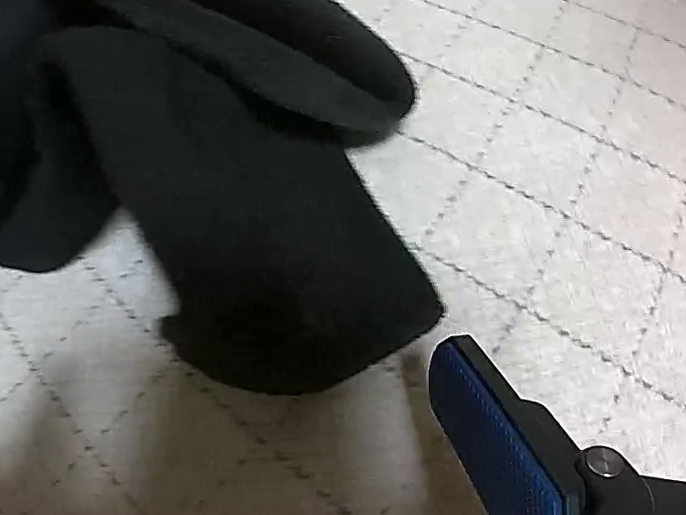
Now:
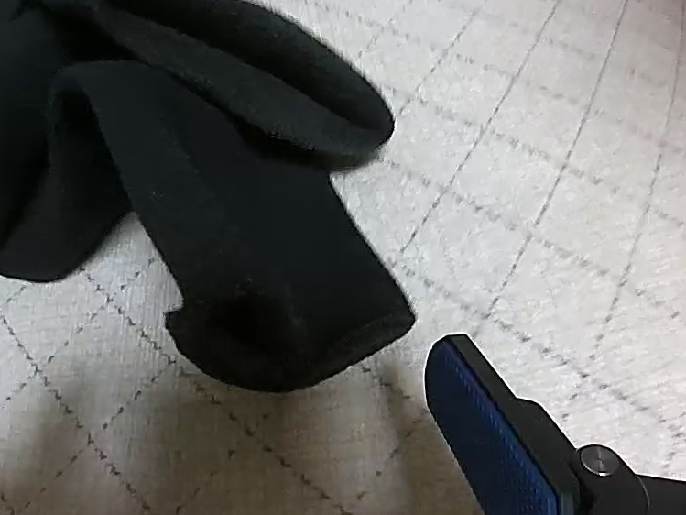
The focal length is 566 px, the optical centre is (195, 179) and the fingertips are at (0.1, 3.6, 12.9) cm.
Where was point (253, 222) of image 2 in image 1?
[266, 203]
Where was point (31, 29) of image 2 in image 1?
[23, 2]
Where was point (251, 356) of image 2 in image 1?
[259, 356]
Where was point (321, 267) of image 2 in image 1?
[335, 255]
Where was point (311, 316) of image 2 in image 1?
[325, 311]
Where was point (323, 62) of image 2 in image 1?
[336, 27]
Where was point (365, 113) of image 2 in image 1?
[384, 83]
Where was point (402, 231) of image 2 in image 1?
[428, 212]
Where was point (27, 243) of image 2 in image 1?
[21, 230]
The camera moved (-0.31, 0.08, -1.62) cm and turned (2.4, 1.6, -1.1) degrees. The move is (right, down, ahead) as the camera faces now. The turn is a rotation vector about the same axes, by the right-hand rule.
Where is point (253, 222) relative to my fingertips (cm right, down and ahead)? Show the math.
Match in image 1: (266, 203)
Lens distortion: small
With the camera's turn undone = (266, 203) rotated by (-2.4, -1.6, 1.1) degrees = (249, 228)
Parallax in y = 228 - 222 = 6 px, too small to triangulate
Depth ≈ 15.5 cm
Right of the camera = (x - centre x) × depth / focal length = (253 - 195) × 15.5 / 566 = 1.6 cm
Down from the camera = (y - centre y) × depth / focal length = (222 - 179) × 15.5 / 566 = 1.2 cm
From the fingertips = (right, down, depth) - fingertips = (1.6, 1.2, 15.5) - (0.1, 3.6, 12.9) = (1.5, -2.4, 2.6) cm
Would the fingertips close on that exact spot? no
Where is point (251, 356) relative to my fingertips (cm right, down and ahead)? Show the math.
Match in image 1: (259, 356)
Lens distortion: small
With the camera's turn undone = (259, 356) rotated by (-2.4, -1.6, 1.1) degrees = (240, 383)
Parallax in y = 383 - 356 = 27 px
Pixels from centre = 383 - 179 = 204 px
Depth = (focal length × move down - pixels from centre × move ahead) / parallax = (566 × 0.08 - 204 × (-1.62)) / 27 = (45.28 - (-330.48)) / 27 = 375.76 / 27 = 13.9 cm
Right of the camera ≈ 1.4 cm
Down from the camera ≈ 4.5 cm
From the fingertips = (right, down, depth) - fingertips = (1.4, 4.5, 13.9) - (0.1, 3.6, 12.9) = (1.3, 0.9, 1.0) cm
Would the fingertips close on that exact spot? maybe
